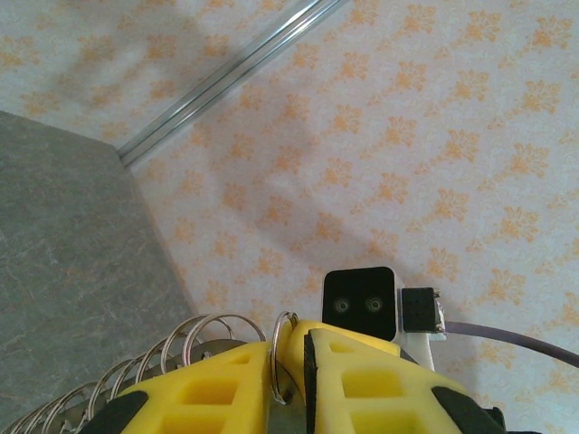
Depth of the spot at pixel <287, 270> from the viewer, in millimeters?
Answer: 628 mm, roughly.
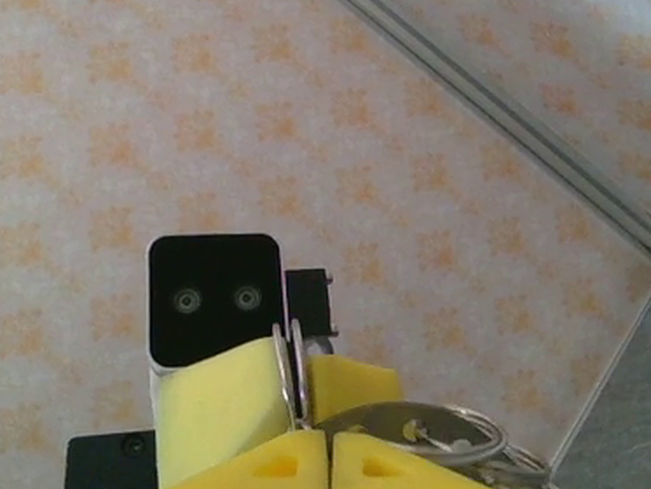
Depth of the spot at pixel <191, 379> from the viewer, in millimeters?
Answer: 131 mm, roughly.
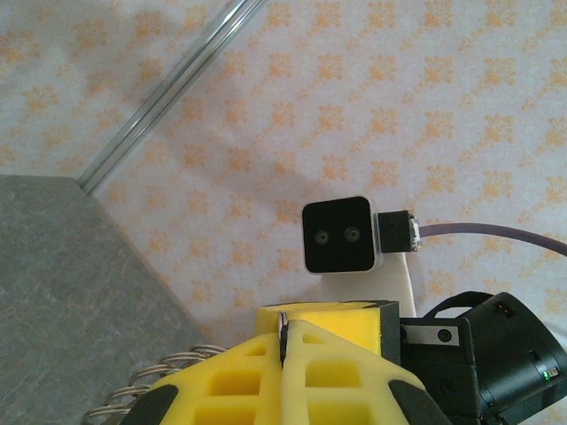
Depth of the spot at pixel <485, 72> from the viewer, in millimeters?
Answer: 584 mm, roughly.
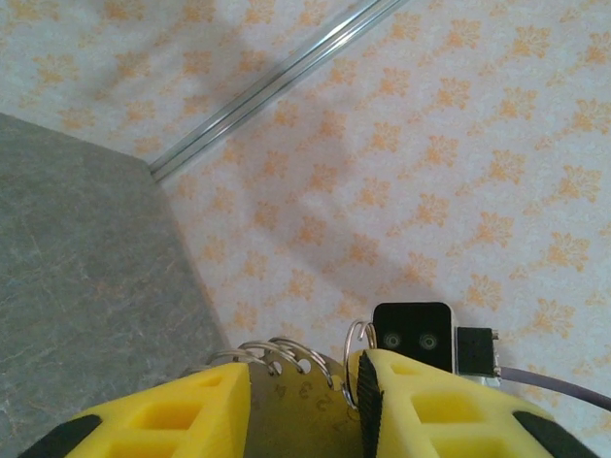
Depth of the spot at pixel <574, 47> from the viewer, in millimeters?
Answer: 543 mm, roughly.
